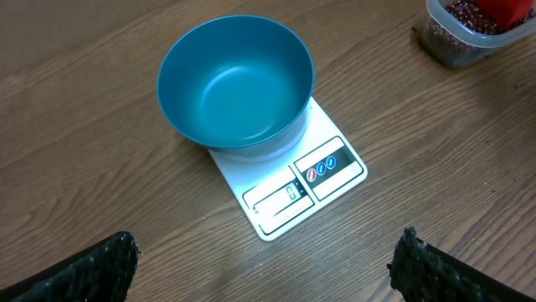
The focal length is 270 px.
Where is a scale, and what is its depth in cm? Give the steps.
Position in the image: (286, 185)
Opposite edges: (237, 198), (342, 135)
Apparent size = sqrt((342 - 237)^2 + (198 - 135)^2) = 122 px
Physical size ≈ 15.2 cm
Distance = focal length * physical size / apparent size = 270 * 15.2 / 122 = 33.6 cm
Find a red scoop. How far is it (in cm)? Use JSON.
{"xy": [503, 12], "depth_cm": 33.2}
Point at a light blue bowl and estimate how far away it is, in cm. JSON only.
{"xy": [235, 82], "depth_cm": 35.6}
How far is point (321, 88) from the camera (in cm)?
39.4
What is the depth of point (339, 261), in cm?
30.7
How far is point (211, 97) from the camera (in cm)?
34.7
